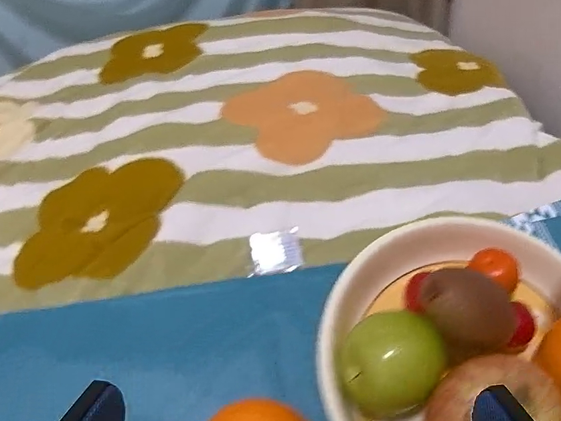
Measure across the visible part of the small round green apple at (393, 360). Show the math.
Real span: about 5.4 cm
Endpoints: (347, 395), (436, 329)
Apparent span = sqrt((436 - 347)^2 + (395 - 329)^2) = 111 px
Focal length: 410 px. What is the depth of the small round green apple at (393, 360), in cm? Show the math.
Depth = focal length * real span / apparent span = 410 * 5.4 / 111 = 19.9 cm
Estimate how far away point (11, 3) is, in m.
0.900
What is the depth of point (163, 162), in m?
0.619
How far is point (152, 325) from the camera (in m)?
0.260
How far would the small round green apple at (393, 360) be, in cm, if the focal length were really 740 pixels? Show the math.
Depth = focal length * real span / apparent span = 740 * 5.4 / 111 = 36.0 cm
